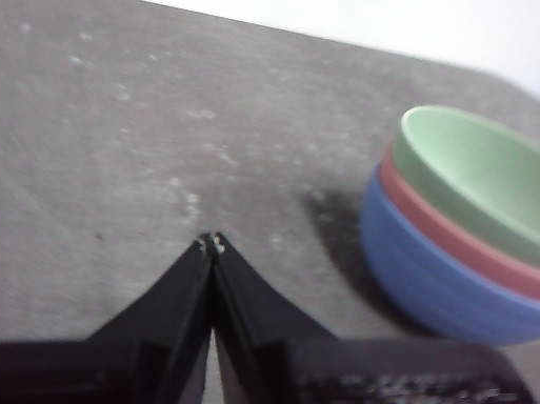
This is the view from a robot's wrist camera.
Operator: Looking at a transparency of this image from the side where it reads correctly, is the blue bowl located at 424,279 to the left or right?
Robot: Right.
Operator: If the red bowl located at 456,238 were shoved to the right across the picture, would it head toward the middle or the edge?
Robot: The edge.
Operator: If the left and right halves of the photo were swapped, would the part of the green bowl located at 472,175 end up in the left half?
Robot: Yes.
